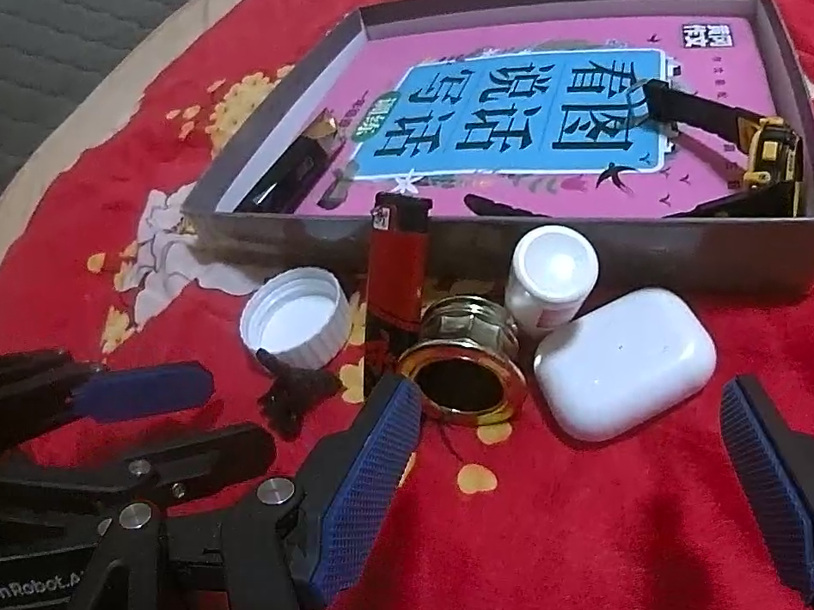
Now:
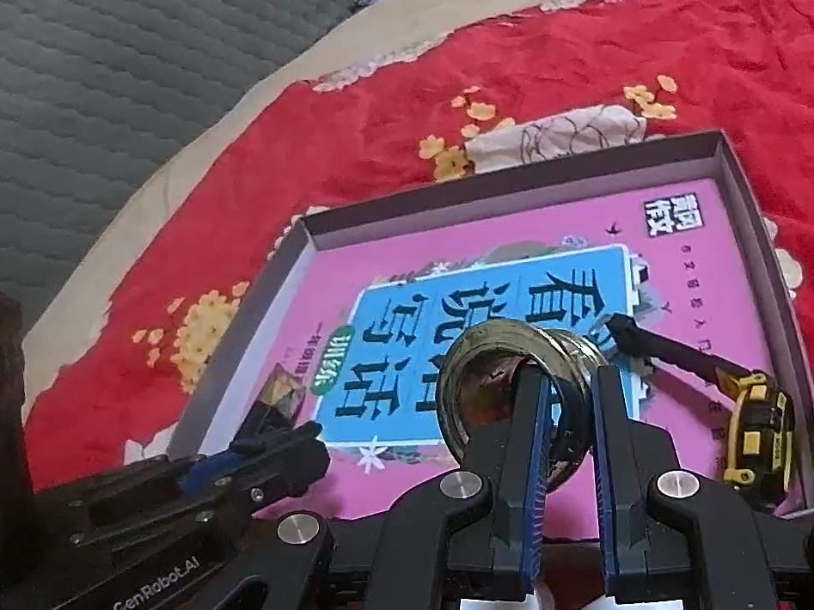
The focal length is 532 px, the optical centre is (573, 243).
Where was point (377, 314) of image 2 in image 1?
[425, 83]
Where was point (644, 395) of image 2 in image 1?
[669, 150]
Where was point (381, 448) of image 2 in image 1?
[417, 177]
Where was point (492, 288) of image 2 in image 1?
[537, 67]
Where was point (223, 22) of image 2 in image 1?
out of view
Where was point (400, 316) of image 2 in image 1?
[448, 84]
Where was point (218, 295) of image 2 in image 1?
[262, 76]
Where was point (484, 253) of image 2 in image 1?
[532, 44]
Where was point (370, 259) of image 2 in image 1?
[421, 45]
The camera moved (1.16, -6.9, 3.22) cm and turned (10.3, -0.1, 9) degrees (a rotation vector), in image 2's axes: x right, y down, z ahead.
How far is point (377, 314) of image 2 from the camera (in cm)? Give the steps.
Same point in image 1: (425, 83)
Lens distortion: too large to triangulate
Estimated depth ≈ 29.3 cm
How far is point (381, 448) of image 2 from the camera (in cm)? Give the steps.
Same point in image 1: (417, 177)
Lens distortion: too large to triangulate
Estimated depth ≈ 22.0 cm
